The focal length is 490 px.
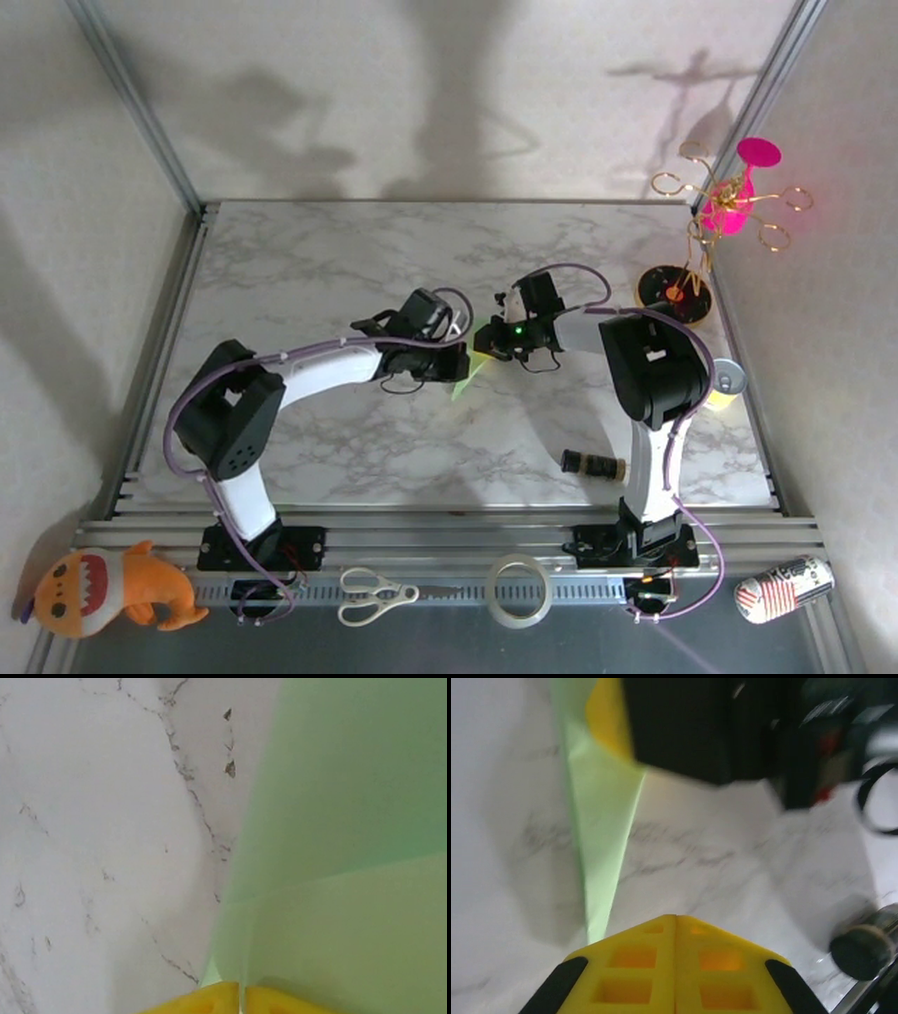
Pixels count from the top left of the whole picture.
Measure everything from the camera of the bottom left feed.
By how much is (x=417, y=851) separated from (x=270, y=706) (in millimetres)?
35

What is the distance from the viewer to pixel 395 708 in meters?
0.066

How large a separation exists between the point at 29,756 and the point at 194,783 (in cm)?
8.7

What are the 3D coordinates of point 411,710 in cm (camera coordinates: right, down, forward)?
(2.5, -1.8, 6.4)

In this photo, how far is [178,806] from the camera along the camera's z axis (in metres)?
0.107

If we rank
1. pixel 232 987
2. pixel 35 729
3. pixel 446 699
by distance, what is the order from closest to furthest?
pixel 446 699 < pixel 232 987 < pixel 35 729

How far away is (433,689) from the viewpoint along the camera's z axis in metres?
0.061

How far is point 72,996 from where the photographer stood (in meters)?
0.168

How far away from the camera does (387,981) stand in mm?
73

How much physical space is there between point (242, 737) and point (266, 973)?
44 millimetres

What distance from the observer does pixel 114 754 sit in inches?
4.84

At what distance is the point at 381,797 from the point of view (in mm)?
69

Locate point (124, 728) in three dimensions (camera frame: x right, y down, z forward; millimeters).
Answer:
(-24, -28, 118)

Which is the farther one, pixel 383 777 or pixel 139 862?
pixel 139 862

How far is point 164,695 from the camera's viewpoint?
10.4 centimetres

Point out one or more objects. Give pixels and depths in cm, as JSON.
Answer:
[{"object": "light green paper", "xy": [442, 764], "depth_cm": 6.2}]

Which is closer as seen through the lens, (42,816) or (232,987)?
(232,987)

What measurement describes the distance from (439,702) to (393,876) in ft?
0.081
